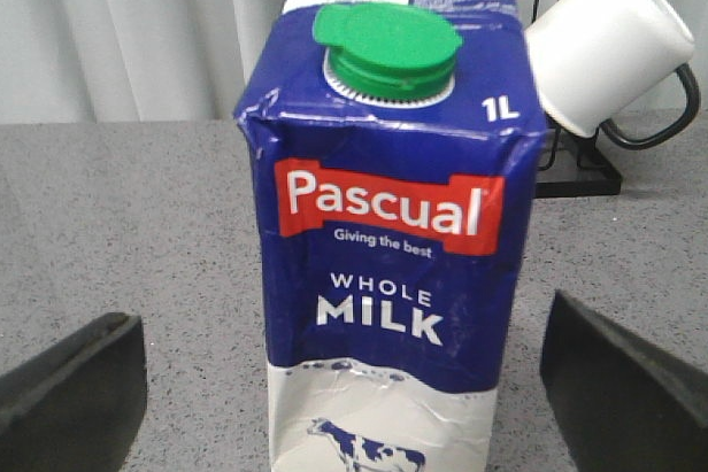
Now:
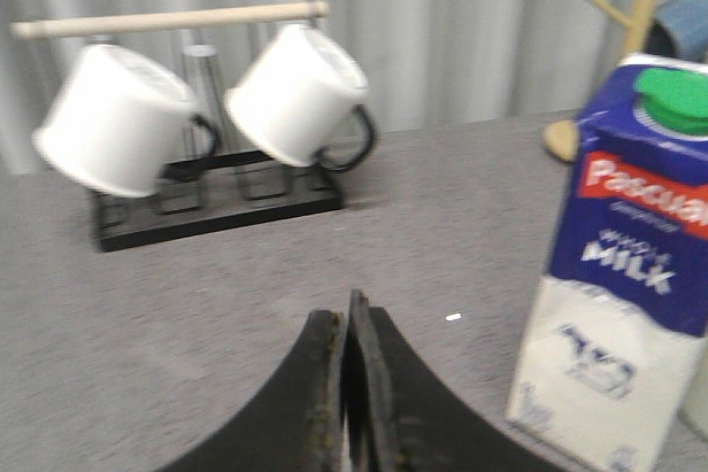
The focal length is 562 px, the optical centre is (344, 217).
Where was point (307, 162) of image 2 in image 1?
[589, 131]
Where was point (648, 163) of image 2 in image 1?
moved
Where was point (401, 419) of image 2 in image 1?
on the gripper
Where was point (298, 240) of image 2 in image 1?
[560, 225]
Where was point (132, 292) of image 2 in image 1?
hidden
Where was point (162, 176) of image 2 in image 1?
hidden
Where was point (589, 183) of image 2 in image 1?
moved
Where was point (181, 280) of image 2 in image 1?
hidden
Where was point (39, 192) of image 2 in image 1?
hidden
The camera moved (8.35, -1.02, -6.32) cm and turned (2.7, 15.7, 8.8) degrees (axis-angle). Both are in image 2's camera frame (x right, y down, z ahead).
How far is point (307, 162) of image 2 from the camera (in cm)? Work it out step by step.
In image 1: (589, 131)
Lens distortion: small
With the camera's turn undone = (589, 131) rotated by (-2.7, -15.7, -8.8) degrees = (409, 141)
Disparity in x = 409 - 307 = 102 px
Pixels from centre = 409 - 344 = 65 px
Depth = (focal length * move right - pixels from centre * move ahead) / disparity = (562 * 8.35 - 65 * (-6.32)) / 102 = (4692.7 - (-410.8)) / 102 = 5103.5 / 102 = 50.0 cm
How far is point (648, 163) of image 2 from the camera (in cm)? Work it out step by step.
In image 1: it moved, so can't triangulate
Depth by eye: about 21.9 cm
